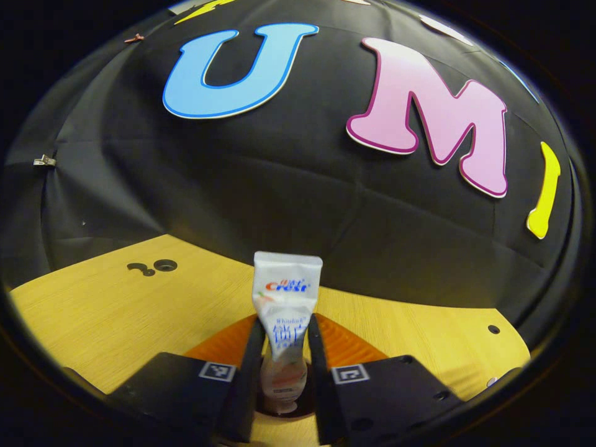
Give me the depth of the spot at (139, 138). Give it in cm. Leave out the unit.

34.2

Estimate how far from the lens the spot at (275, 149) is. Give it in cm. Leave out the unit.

30.3

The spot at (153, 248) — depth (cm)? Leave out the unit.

38.8

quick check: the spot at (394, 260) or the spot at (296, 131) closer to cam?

spot at (296, 131)

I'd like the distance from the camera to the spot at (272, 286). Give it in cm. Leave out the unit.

12.6

